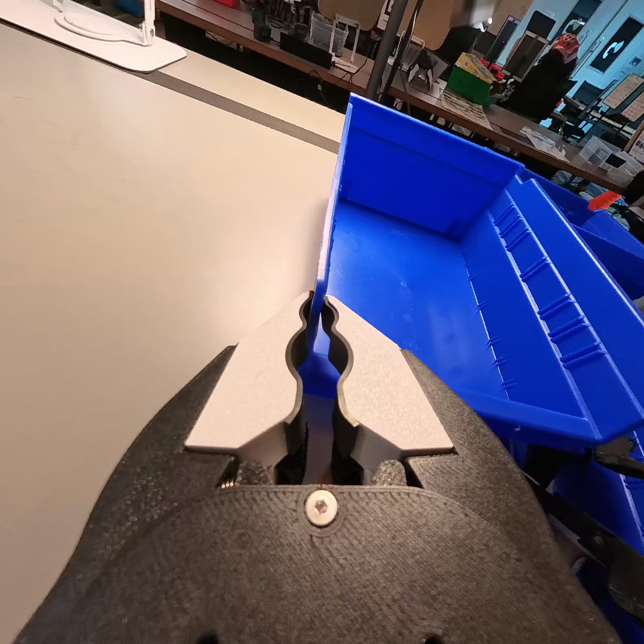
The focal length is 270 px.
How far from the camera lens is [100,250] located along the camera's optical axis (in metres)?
0.207

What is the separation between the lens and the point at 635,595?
17.1cm

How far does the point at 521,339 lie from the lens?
0.789ft

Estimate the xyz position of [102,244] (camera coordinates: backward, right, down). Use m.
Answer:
(-0.211, -0.171, -0.061)

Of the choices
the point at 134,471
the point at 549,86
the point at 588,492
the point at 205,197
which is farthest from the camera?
the point at 549,86

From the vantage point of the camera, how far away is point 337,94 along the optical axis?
1400 mm

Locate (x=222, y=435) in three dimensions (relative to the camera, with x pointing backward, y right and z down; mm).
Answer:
(-67, -25, 28)

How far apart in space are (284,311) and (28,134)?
1.116 ft

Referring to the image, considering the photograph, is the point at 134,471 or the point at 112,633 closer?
the point at 112,633

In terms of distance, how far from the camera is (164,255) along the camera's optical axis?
0.222 metres

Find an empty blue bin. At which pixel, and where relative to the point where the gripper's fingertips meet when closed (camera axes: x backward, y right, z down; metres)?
(418, 278), offset (-0.145, 0.108, -0.034)

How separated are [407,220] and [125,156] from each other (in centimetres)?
33.1

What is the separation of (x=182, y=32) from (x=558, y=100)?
349.9 centimetres

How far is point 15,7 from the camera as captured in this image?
381 millimetres

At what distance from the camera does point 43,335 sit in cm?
16.3

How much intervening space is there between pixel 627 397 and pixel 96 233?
0.389m

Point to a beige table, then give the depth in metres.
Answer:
(139, 209), 0.243 metres

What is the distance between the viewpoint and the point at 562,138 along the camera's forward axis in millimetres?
1885

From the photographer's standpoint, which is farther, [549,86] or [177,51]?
[549,86]
